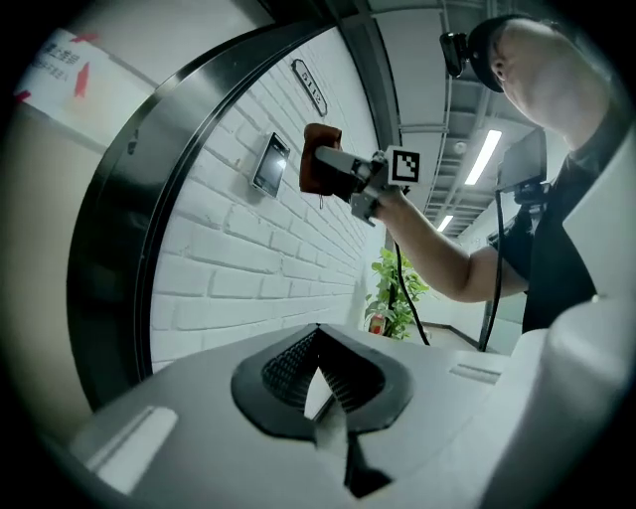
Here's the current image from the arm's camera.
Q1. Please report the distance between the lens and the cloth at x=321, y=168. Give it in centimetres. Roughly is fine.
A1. ~26 cm

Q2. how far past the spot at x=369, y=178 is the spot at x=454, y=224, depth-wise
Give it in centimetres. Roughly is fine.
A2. ~344 cm

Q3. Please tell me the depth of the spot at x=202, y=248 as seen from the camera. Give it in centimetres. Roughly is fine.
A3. ~23 cm

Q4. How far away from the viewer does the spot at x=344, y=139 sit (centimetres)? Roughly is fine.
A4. ~76 cm

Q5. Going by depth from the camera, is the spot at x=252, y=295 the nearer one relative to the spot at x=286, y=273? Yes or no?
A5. Yes

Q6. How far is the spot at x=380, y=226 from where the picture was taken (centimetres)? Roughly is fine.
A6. ~243 cm

